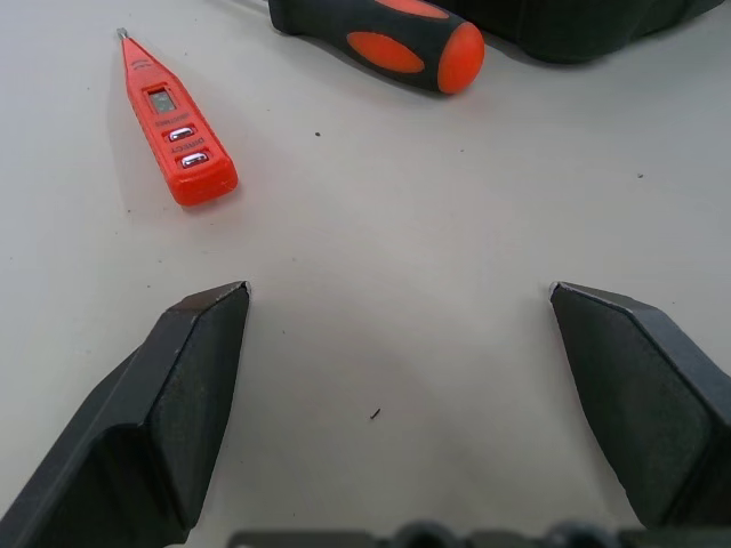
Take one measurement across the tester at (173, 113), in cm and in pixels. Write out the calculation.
Physical span ≈ 1.8 cm
Edge pixels: (141, 129), (195, 103)
Apparent span = sqrt((195 - 141)^2 + (129 - 103)^2) = 60 px
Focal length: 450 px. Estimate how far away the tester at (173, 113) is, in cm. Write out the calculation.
Distance from the camera = focal length * physical span / apparent span = 450 * 1.8 / 60 = 13.5 cm
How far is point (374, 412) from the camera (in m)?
0.092
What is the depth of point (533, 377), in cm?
9.4
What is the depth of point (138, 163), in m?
0.139
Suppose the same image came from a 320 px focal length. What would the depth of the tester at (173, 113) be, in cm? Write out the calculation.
Distance from the camera = focal length * physical span / apparent span = 320 * 1.8 / 60 = 9.6 cm
